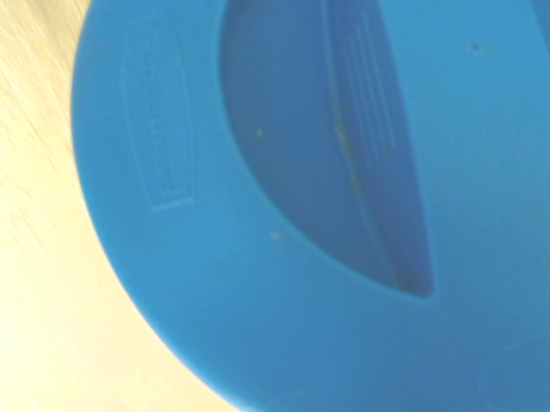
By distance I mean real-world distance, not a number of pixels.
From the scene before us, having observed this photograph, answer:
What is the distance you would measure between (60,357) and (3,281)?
11.8 cm

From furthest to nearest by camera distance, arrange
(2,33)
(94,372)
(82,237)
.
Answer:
(94,372) > (82,237) > (2,33)

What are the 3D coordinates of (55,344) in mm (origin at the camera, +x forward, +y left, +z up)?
(473, 198, -129)

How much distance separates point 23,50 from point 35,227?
0.447ft

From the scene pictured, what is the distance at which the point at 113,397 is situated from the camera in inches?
21.99

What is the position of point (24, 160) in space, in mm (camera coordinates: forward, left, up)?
(340, 163, 27)

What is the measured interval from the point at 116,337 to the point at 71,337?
0.04 metres

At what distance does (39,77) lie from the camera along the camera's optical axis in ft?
1.01

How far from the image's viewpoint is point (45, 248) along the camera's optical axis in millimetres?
395

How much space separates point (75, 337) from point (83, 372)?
59 mm

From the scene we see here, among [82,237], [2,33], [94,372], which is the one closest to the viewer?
[2,33]

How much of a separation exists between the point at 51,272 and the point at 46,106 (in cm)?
15.1

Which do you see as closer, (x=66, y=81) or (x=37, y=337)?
(x=66, y=81)

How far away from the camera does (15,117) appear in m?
0.32

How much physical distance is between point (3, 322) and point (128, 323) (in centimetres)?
10.2

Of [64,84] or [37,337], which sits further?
[37,337]

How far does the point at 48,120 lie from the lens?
0.33 m

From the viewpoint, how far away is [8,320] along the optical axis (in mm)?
434

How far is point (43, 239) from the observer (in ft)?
1.27

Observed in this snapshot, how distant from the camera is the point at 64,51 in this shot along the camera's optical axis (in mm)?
303

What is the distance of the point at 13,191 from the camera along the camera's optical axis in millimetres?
353

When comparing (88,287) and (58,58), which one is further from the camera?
(88,287)

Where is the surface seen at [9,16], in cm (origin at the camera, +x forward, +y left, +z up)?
(28.2, 14.3, 9.9)
